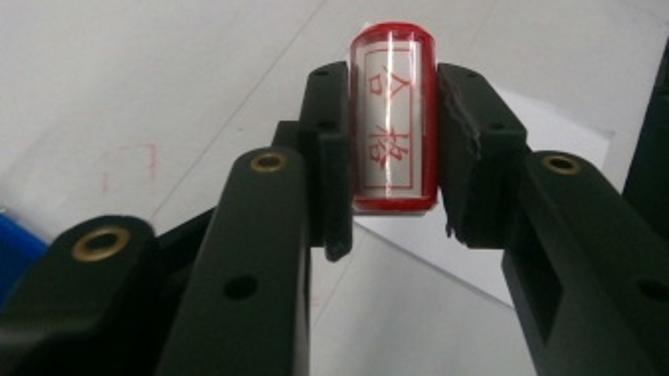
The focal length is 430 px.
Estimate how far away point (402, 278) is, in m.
0.202
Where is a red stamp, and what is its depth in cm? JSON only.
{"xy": [392, 127], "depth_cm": 10.4}
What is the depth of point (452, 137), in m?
0.097
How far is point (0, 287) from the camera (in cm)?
17.4
